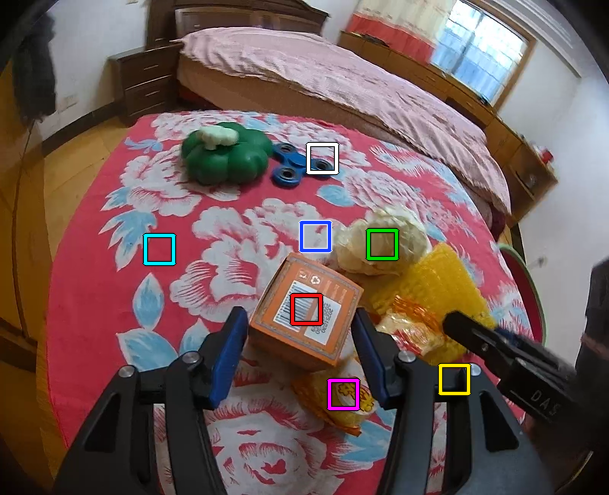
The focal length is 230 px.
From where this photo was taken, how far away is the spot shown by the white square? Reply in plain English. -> The scene depth at the spot shown by the white square is 26.9 centimeters.
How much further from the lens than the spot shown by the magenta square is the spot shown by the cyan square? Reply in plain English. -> Subtracting the depth of the spot shown by the magenta square from that of the spot shown by the cyan square gives 4.1 centimeters.
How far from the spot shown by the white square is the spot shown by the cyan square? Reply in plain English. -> The spot shown by the white square lies at a distance from the spot shown by the cyan square of about 20.9 centimeters.
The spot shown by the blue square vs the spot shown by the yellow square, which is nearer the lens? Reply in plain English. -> Out of the spot shown by the blue square and the spot shown by the yellow square, closest to the camera is the spot shown by the yellow square.
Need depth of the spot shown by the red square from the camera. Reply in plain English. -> Measured from the camera, the spot shown by the red square is 10.4 centimeters away.
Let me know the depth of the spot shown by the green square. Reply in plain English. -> Looking through the camera, the spot shown by the green square is about 14.5 centimeters away.
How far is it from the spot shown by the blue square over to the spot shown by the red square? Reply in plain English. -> From the spot shown by the blue square to the spot shown by the red square it is 10.0 centimeters.
